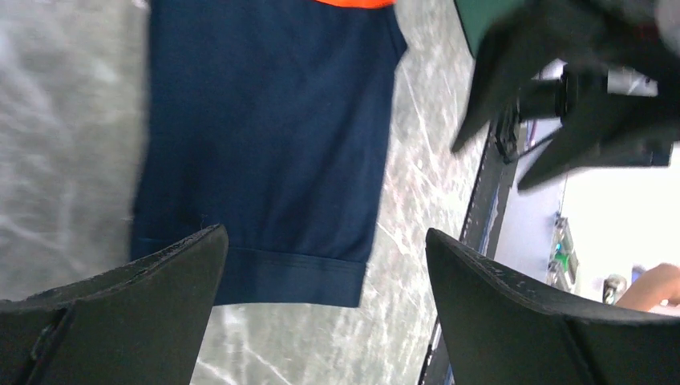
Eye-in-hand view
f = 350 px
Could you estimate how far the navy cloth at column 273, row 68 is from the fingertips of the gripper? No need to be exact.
It's 4 inches.
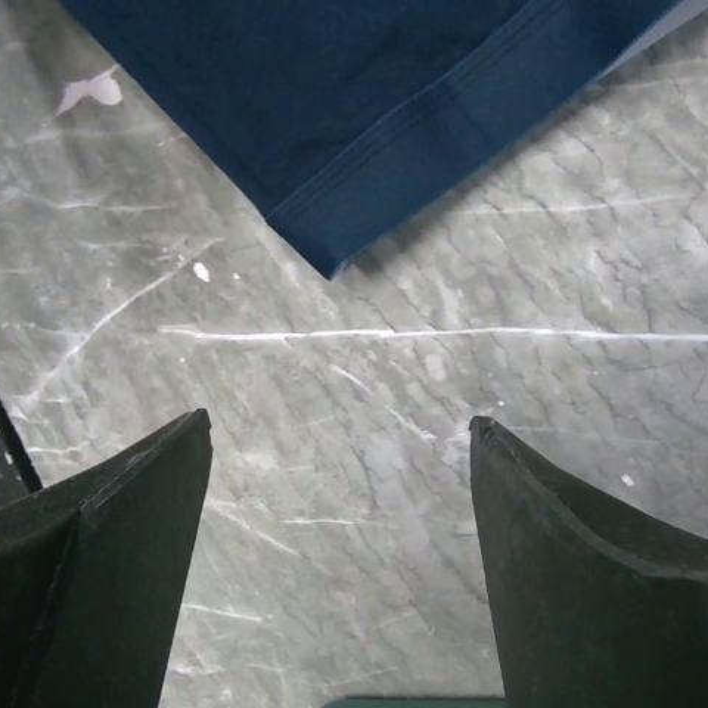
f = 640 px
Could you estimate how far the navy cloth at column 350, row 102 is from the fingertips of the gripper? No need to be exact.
It's 5 inches.
